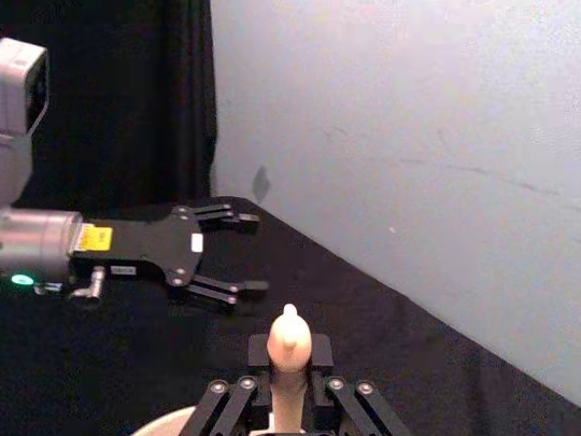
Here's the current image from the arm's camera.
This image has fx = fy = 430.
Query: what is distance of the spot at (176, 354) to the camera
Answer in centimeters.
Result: approximately 41.0 centimeters
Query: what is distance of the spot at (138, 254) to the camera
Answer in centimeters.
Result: approximately 31.9 centimeters
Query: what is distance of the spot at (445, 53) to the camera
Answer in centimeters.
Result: approximately 44.4 centimeters
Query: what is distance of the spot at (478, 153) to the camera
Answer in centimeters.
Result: approximately 43.4 centimeters
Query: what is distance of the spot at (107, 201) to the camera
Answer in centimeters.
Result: approximately 93.1 centimeters
